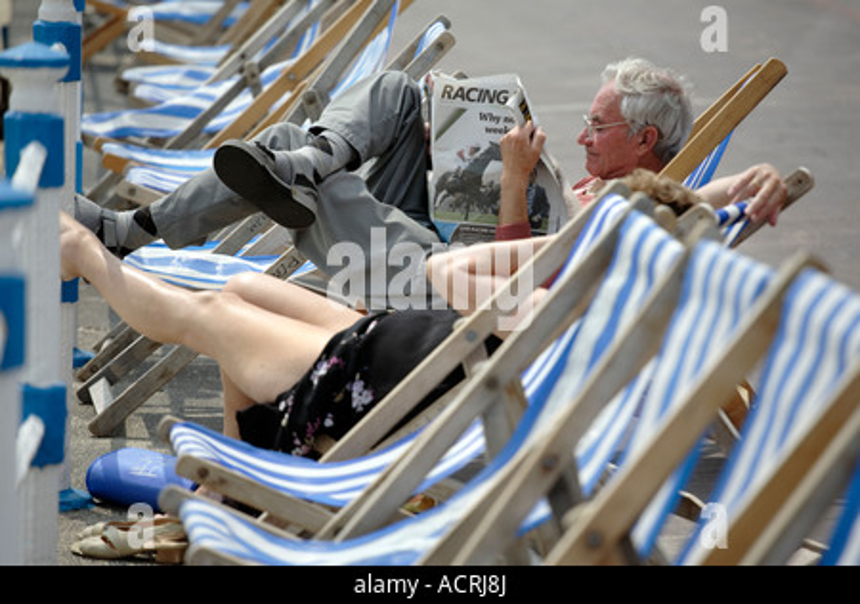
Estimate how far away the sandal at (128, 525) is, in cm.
657.8
